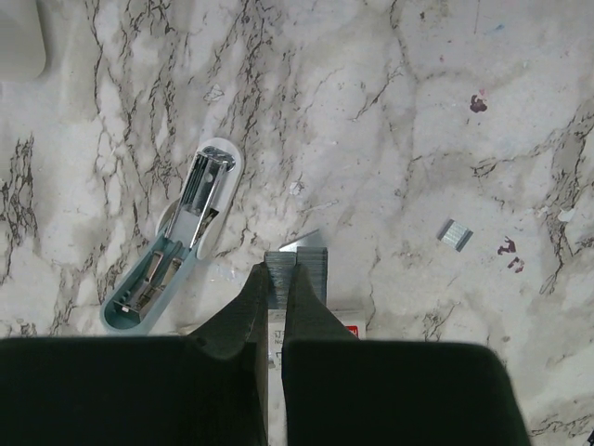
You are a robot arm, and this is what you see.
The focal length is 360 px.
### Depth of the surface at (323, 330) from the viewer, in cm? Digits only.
8.3

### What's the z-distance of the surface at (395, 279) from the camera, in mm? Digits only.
210

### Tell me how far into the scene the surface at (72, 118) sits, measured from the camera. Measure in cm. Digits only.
21.3

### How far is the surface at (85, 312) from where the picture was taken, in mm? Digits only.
236

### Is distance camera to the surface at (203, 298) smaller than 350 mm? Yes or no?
yes

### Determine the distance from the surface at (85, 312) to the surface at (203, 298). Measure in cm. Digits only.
8.2

